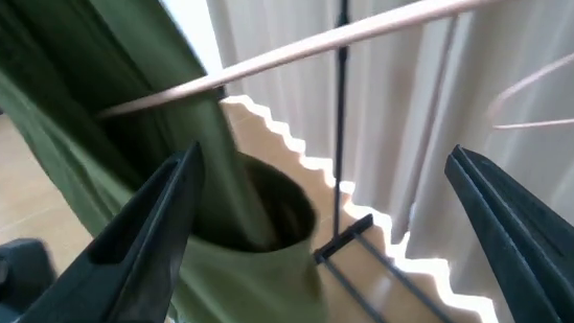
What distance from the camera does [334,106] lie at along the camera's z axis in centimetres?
104.5

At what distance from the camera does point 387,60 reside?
2.645 ft

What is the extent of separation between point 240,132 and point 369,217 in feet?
2.665

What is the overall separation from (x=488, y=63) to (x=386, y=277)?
767 millimetres

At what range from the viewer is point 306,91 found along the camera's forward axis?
1118 mm

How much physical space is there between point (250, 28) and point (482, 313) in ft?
3.814

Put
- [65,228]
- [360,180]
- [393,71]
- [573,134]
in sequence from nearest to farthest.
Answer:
[573,134], [393,71], [360,180], [65,228]

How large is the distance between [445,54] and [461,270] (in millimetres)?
661

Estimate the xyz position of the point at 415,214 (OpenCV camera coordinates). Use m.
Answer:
(0.395, 0.164, 1.029)

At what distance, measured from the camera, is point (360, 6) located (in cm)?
77.7

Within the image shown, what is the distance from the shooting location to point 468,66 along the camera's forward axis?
0.667 meters

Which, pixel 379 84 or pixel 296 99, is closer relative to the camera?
pixel 379 84

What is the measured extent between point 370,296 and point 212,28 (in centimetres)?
116.1

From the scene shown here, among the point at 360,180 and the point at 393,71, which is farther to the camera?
the point at 360,180

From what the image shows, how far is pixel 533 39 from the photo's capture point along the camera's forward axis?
55.1 centimetres

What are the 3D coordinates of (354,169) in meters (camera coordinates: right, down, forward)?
(0.231, 0.029, 1.150)

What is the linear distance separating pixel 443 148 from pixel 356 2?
40.0 cm

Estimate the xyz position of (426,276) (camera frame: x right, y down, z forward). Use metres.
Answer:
(0.456, 0.378, 1.088)

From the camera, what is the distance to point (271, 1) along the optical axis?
3.297ft

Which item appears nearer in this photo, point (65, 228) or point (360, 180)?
point (360, 180)

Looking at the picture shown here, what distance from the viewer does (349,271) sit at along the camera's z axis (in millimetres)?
1172

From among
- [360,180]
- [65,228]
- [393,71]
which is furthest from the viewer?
[65,228]

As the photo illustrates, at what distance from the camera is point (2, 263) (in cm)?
41.5
